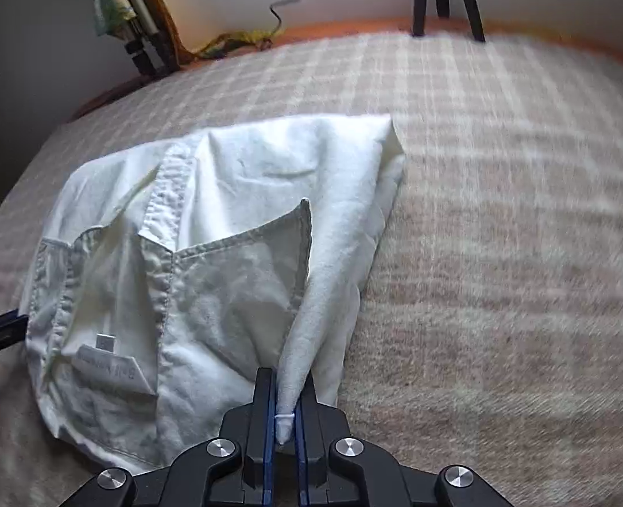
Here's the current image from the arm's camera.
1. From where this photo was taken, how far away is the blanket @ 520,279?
Its depth is about 15.4 centimeters.
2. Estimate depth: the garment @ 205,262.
It's about 14.1 centimeters away.
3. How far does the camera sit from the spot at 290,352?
About 11.5 centimeters from the camera.
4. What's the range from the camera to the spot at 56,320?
I'd say 16.7 centimeters.
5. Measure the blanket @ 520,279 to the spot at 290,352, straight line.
Best guess: 11.9 centimeters.
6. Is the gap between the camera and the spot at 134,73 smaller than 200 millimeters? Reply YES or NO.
NO.
